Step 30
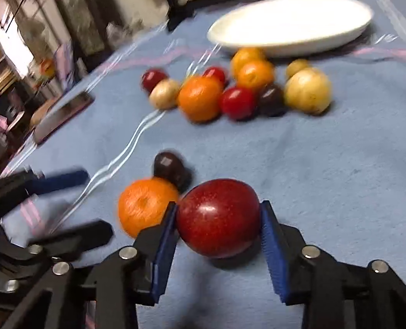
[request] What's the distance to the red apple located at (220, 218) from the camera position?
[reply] 9.9cm
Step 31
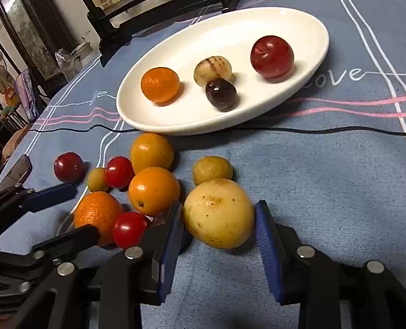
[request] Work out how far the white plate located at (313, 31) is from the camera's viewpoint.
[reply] 21.3cm
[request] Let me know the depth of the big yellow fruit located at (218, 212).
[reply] 10.9cm
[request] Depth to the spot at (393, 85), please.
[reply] 14.4cm
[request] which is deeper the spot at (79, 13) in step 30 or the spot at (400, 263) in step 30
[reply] the spot at (79, 13) in step 30
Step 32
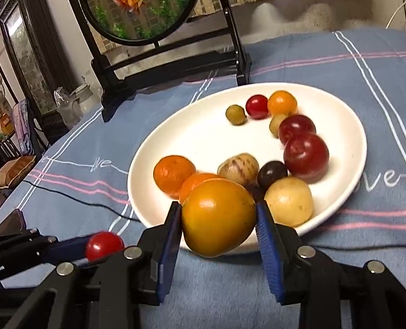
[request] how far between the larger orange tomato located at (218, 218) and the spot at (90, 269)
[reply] 5.9cm
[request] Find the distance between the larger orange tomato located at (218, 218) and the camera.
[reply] 10.5cm
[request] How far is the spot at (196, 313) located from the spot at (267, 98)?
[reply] 27.6cm
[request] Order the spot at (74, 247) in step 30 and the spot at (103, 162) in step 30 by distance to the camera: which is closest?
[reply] the spot at (74, 247) in step 30
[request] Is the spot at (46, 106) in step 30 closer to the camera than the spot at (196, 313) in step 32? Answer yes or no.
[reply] no
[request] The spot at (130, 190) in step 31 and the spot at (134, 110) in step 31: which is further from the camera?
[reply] the spot at (134, 110) in step 31
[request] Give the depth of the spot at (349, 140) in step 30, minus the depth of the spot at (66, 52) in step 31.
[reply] -85.7cm
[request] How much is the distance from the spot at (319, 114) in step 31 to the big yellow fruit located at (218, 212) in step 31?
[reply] 11.9cm
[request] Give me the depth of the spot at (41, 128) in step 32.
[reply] 169.6cm
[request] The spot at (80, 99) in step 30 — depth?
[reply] 44.5cm
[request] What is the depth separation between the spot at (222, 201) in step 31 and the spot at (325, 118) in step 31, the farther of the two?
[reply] 5.2cm
